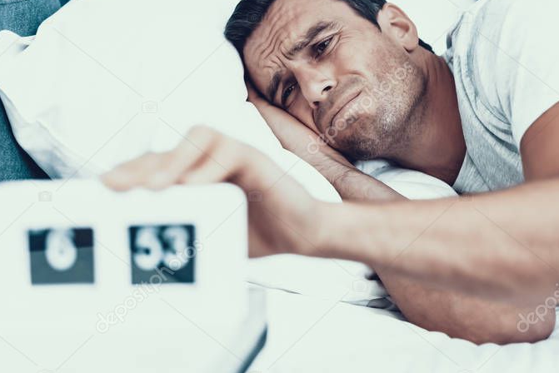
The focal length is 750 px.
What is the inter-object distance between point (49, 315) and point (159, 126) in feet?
1.24

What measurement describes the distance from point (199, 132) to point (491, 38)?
51 centimetres

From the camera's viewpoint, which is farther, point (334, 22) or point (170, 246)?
point (334, 22)

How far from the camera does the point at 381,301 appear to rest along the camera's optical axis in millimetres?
982

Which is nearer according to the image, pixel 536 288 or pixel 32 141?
pixel 536 288

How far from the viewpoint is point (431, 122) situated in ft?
3.92

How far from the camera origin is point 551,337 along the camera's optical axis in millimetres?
868

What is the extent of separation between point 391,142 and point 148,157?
0.66 m

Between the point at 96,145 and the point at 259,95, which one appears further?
the point at 259,95

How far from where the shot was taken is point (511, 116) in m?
0.86

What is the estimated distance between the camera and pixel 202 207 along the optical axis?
53 cm

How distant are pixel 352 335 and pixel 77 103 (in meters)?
0.43

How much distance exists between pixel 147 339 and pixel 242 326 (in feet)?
0.23

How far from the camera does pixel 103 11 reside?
39.8 inches

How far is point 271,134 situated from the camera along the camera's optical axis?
3.41ft

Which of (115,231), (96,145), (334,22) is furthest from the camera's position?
(334,22)

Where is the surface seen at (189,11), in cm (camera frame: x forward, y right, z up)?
(114, -14, 27)

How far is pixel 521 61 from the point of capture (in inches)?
32.8

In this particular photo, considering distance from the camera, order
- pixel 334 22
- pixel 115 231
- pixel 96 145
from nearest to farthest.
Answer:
pixel 115 231
pixel 96 145
pixel 334 22

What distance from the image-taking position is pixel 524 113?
0.79 metres

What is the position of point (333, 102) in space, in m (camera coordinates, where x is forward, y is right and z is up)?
(1.11, 0.08, 0.13)

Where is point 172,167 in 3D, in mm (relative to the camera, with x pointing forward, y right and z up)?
(553, -79, 14)

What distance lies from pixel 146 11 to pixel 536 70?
0.54 meters
